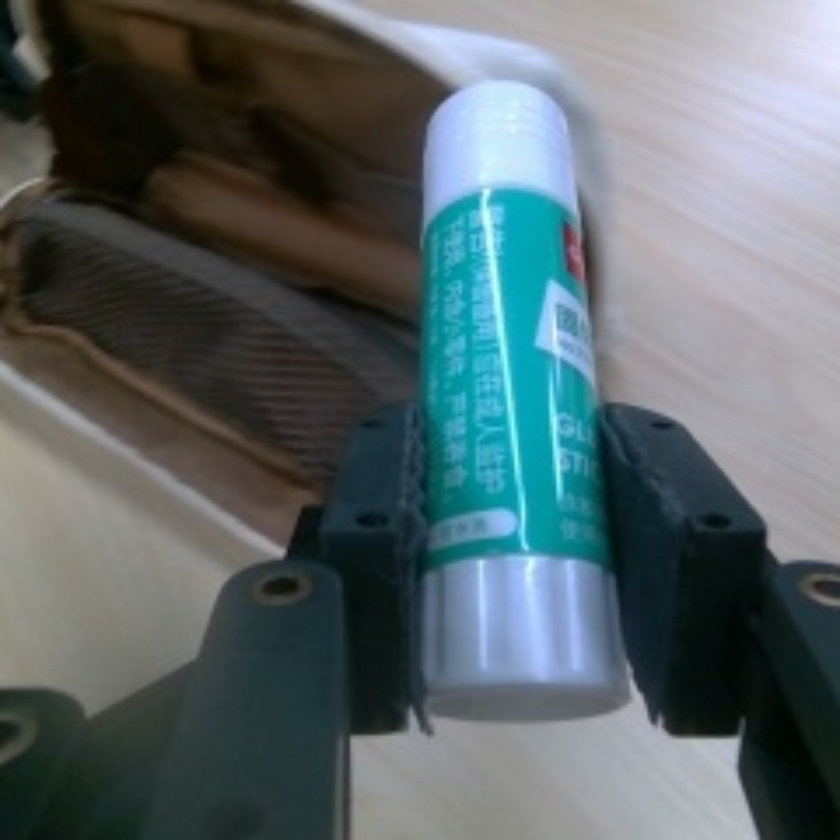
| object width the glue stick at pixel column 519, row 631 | 2.3 centimetres |
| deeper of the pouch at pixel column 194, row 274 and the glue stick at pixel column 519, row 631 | the pouch |
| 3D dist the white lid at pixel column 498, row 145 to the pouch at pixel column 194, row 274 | 11.8 centimetres |
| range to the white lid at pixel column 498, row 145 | 13.7 centimetres |
